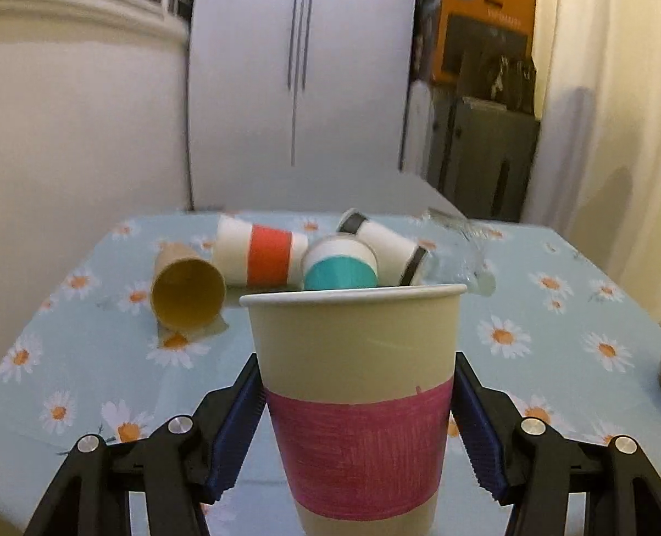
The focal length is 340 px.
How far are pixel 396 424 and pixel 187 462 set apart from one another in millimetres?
54

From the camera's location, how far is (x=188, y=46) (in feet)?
4.077

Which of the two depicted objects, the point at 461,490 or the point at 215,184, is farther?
the point at 215,184

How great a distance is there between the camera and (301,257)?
1.064ft

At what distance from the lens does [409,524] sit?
86 millimetres

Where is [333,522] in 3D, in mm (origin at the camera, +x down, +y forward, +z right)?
(80, 85, -1)

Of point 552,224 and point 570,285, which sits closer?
point 570,285

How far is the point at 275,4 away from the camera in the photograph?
3.776ft

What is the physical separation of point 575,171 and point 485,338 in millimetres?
906

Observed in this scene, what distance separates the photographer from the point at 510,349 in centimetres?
28.0

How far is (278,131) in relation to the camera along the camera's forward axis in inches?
57.43

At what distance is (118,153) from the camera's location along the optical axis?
0.897 meters

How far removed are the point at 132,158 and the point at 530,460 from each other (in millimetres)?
1267

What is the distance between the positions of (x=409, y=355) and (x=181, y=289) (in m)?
0.264

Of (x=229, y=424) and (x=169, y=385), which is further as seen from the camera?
(x=169, y=385)

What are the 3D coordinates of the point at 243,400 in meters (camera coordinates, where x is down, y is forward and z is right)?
(0.038, 0.090, -0.026)

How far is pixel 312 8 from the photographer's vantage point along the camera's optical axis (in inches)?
46.19
